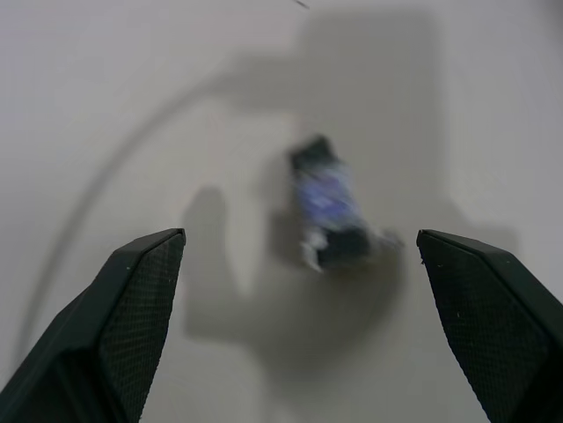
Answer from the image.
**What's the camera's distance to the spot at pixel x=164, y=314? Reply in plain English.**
The estimated depth of the spot at pixel x=164, y=314 from the camera is 8.6 cm.

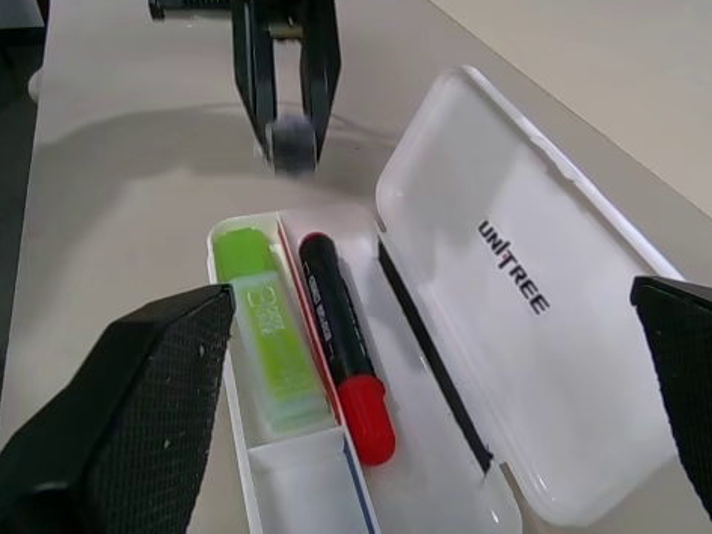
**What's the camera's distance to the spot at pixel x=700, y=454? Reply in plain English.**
The estimated depth of the spot at pixel x=700, y=454 from the camera is 7.8 cm.

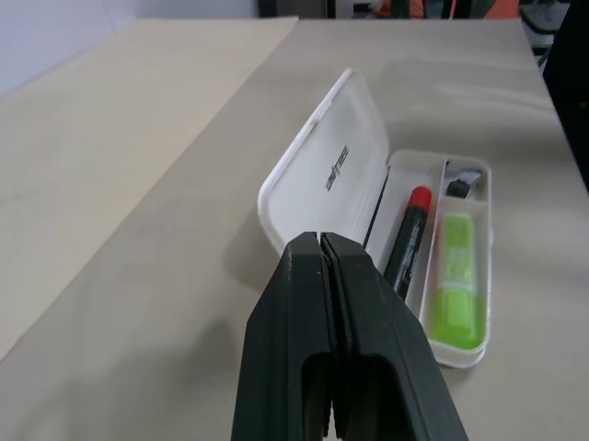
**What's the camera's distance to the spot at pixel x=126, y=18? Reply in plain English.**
The estimated depth of the spot at pixel x=126, y=18 from the camera is 75.3 cm.

